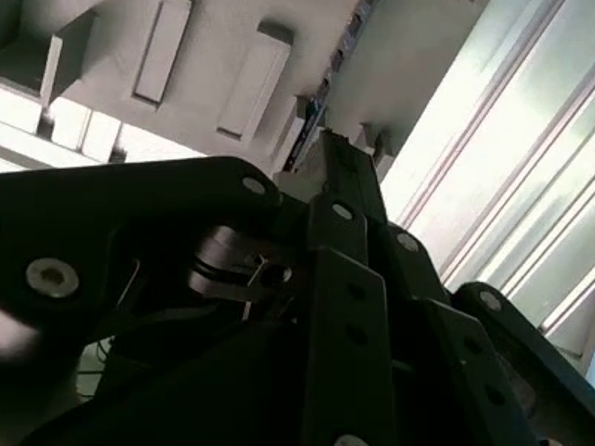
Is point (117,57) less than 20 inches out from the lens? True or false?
true
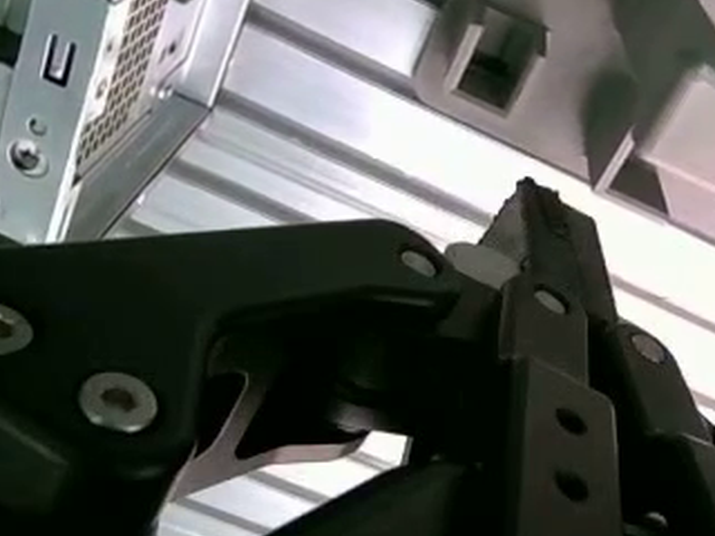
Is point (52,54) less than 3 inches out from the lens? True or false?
false
